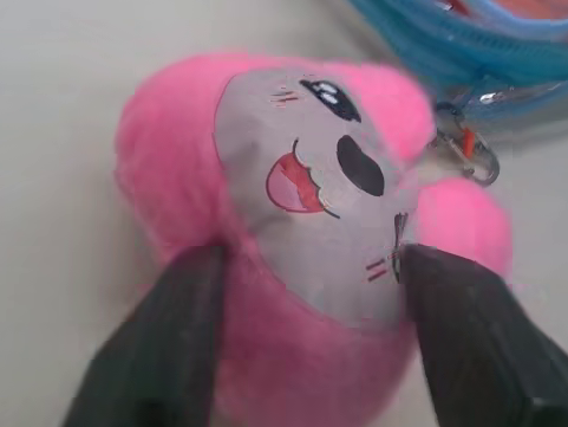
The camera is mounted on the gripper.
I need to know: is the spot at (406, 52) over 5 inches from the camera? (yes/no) Yes.
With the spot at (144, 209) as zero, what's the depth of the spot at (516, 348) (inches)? -1.7 inches.
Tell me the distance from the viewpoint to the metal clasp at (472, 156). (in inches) 6.2 inches.
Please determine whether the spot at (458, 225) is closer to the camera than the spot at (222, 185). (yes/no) No.
